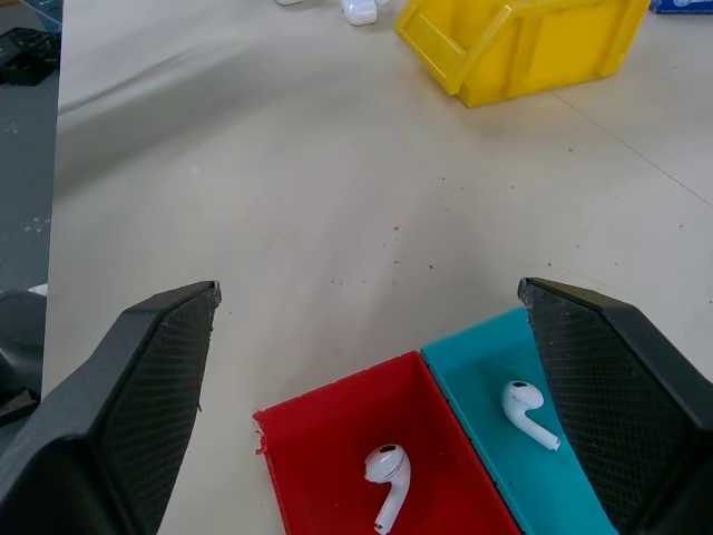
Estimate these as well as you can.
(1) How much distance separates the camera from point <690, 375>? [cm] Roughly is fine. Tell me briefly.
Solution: The depth of point <690, 375> is 6 centimeters.
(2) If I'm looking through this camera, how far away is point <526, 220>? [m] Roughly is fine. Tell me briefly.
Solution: From where the picture was taken, point <526, 220> is about 0.26 meters away.
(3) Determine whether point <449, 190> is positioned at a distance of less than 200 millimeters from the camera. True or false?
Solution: false
